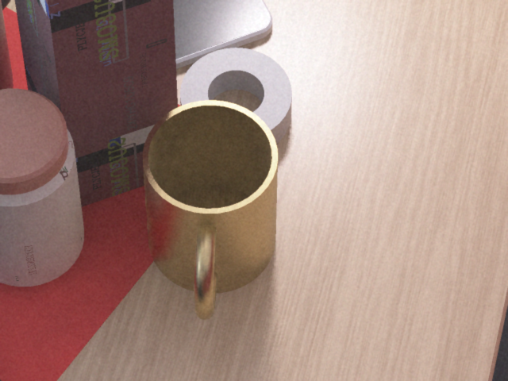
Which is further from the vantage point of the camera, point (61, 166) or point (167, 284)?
point (167, 284)

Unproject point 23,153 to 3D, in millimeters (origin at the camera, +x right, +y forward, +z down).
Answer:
(-116, 1089, -19)

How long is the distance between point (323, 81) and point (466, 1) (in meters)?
0.103

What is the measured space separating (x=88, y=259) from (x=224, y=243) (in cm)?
9.3

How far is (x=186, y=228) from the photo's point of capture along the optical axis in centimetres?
111.7

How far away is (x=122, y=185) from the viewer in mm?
1197

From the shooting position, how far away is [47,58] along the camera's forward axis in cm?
110.1

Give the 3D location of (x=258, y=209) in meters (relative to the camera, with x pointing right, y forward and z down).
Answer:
(0.002, 1.116, 0.010)

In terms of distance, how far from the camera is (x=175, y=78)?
1.132 m

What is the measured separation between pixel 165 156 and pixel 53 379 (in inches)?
5.23

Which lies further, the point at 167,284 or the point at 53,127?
the point at 167,284

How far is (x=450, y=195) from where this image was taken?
1.205 meters

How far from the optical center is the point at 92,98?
3.663ft

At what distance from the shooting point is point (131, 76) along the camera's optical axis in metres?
1.115

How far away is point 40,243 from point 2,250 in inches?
0.82

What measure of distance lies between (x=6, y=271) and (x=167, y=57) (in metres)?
0.147

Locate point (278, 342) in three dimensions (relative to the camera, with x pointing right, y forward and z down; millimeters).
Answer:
(13, 1155, 81)

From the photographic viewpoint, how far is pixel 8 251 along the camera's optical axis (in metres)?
1.134

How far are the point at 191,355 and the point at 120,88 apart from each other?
14.9 centimetres

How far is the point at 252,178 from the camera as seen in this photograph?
1.180 metres
